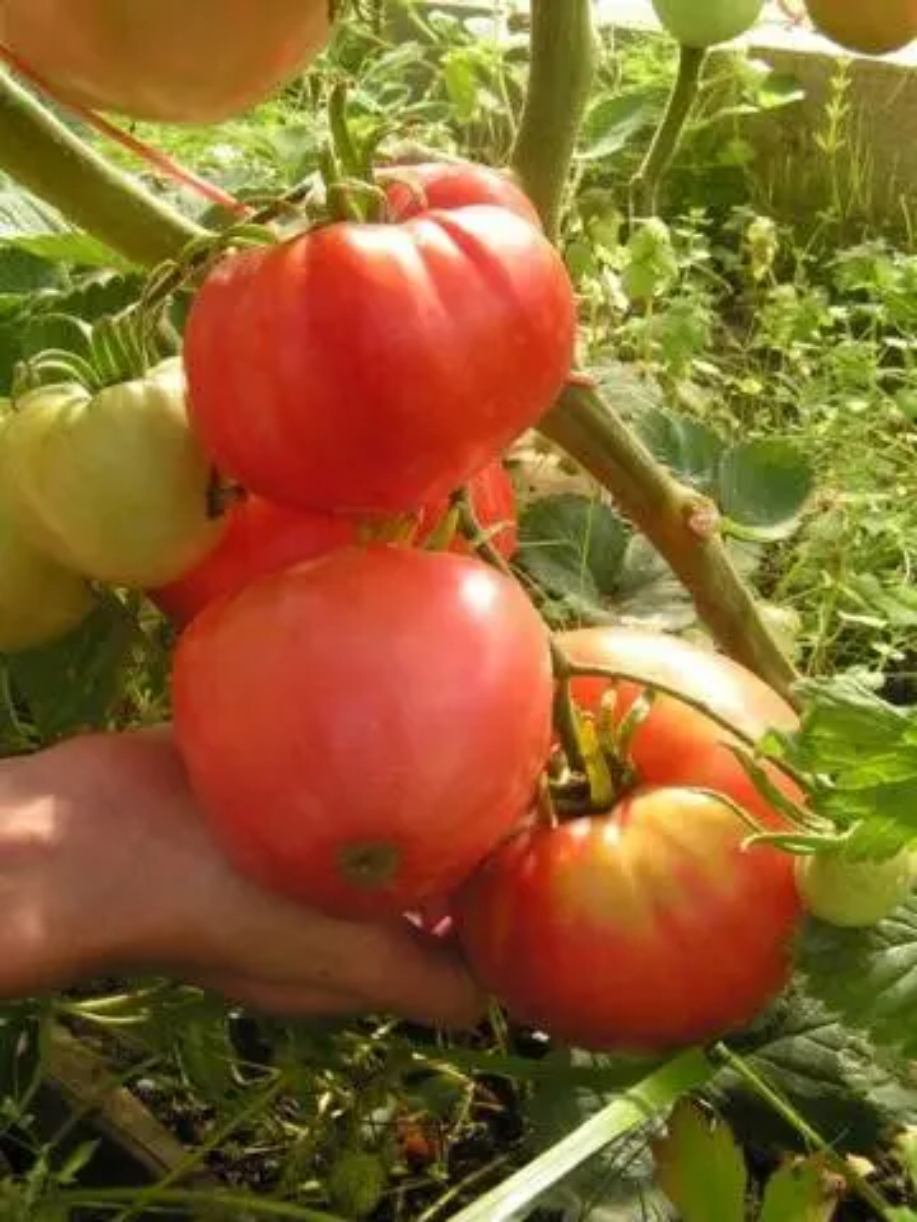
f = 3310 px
[request] What's the span of the large ribbed tomato near (645, 874) along its longest direction? (Unit: centimeters) Digits only.
[reply] 10.5
[request] Looking at the picture, what's the actual width of the ripe red tomato near (378, 360)? (Unit: centimeters) Digits only.
[reply] 9.3
[request] Depth of the large ribbed tomato near (645, 874) from the viewer? (Unit: centimeters) Digits only.
[reply] 84.2
